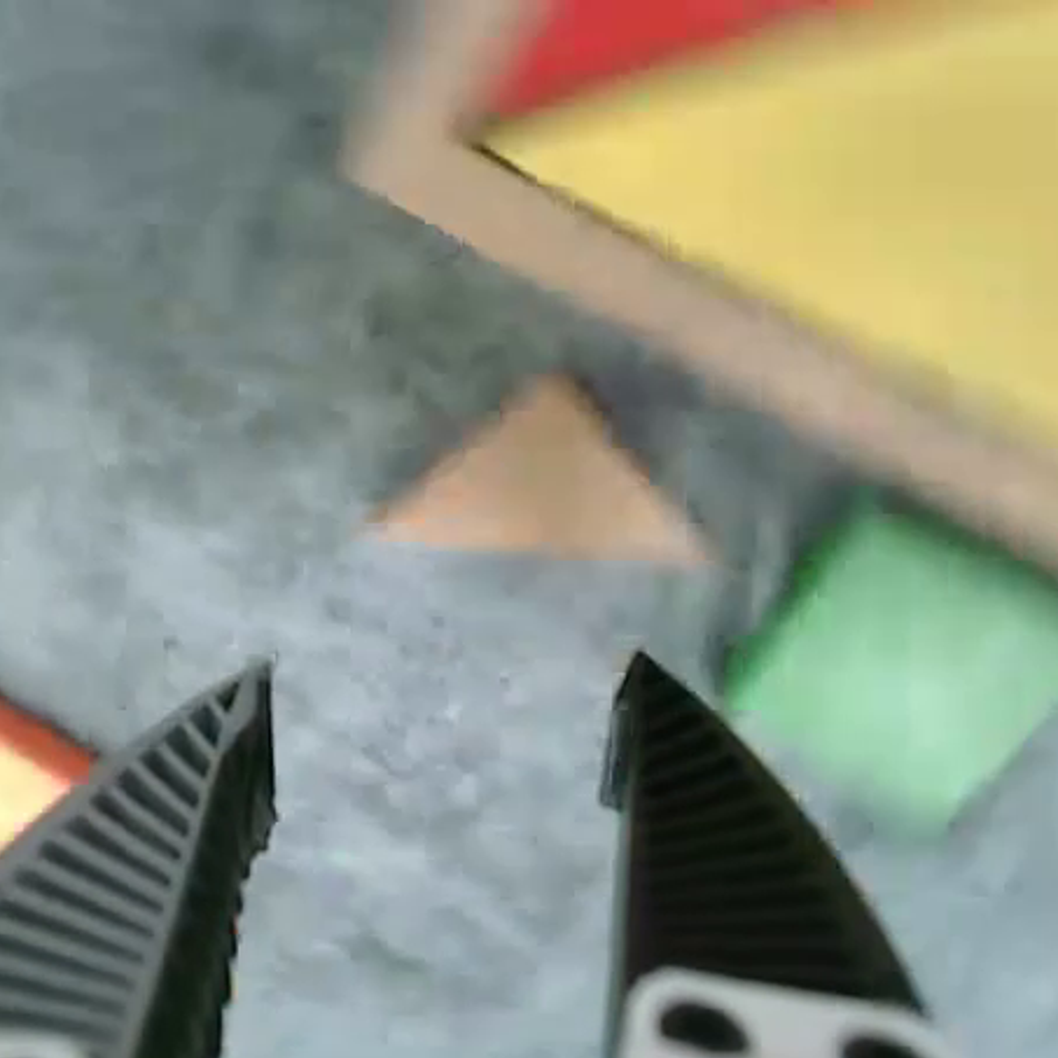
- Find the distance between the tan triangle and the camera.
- 14.6 centimetres
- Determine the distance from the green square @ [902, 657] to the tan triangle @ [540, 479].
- 5.3 centimetres
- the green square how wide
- 3.7 centimetres
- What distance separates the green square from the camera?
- 14.0 centimetres
